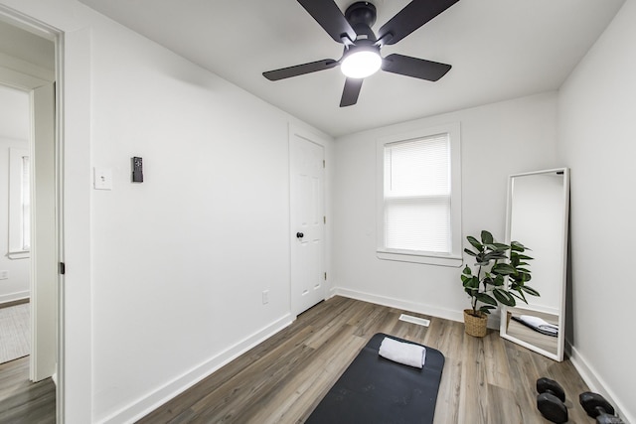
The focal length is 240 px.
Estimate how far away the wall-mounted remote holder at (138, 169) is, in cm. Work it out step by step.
Edges: (137, 156), (137, 183)
True size ≈ 16.7 cm
Size in the image = 183 - 156 = 27 px
Depth = focal length · true size / size in the image = 240 · 16.7 / 27 = 148.4 cm
